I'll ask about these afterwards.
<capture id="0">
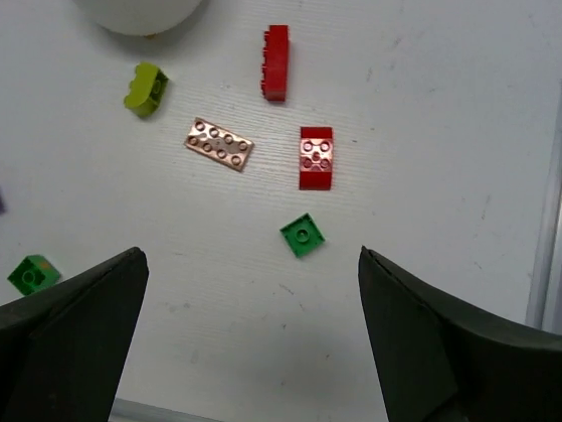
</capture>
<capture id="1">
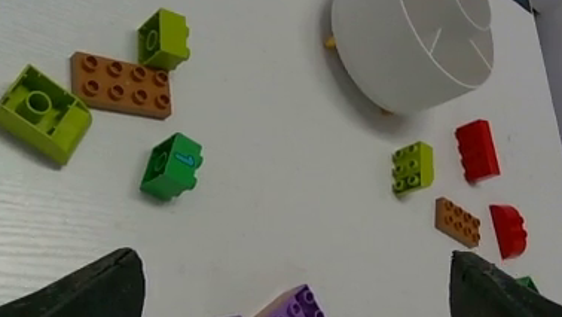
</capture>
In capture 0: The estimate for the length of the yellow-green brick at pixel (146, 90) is 2 in.
